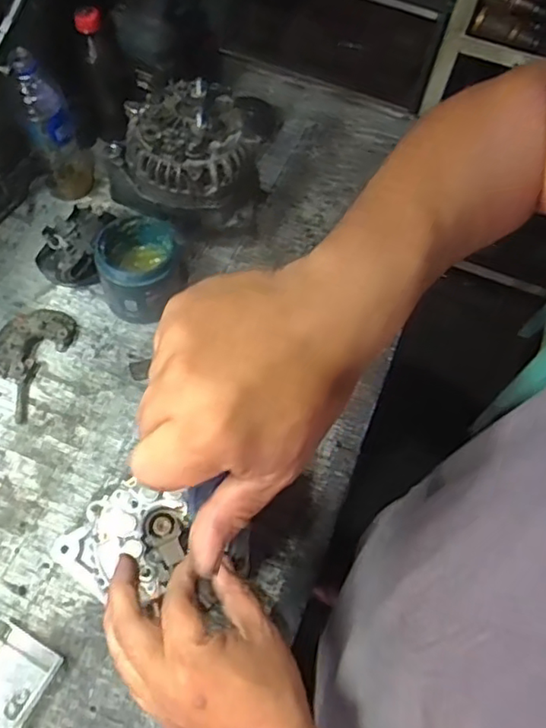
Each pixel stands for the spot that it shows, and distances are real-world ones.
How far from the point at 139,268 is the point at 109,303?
5.8 cm

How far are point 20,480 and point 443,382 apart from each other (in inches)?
59.90

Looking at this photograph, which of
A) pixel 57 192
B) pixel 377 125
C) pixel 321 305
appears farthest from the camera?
pixel 377 125

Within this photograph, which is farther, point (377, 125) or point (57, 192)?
point (377, 125)

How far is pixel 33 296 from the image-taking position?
2.428 feet

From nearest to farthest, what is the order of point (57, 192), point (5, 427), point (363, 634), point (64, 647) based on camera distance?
point (363, 634) < point (64, 647) < point (5, 427) < point (57, 192)

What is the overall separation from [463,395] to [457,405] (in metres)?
0.04

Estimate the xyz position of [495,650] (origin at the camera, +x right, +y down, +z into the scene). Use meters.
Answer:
(0.110, 0.141, 0.311)

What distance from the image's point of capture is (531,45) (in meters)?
1.26

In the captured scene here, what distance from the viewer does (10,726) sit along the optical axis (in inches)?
21.10

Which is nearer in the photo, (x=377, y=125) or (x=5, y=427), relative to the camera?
(x=5, y=427)

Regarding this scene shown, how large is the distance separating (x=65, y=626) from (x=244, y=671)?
0.861 ft

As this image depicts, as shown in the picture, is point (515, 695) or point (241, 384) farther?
point (515, 695)

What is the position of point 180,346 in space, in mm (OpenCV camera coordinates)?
(-41, -8, 261)

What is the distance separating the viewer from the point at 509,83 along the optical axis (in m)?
0.37

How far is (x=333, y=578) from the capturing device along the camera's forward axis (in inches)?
62.00

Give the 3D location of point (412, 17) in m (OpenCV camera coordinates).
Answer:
(0.376, -0.935, 1.537)

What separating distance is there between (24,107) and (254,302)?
0.54 metres

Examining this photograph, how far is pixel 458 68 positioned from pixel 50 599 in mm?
1299

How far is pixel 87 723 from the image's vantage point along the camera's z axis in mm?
546

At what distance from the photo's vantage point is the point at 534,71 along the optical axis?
371mm

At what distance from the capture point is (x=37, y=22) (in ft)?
2.27

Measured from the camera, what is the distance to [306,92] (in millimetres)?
973
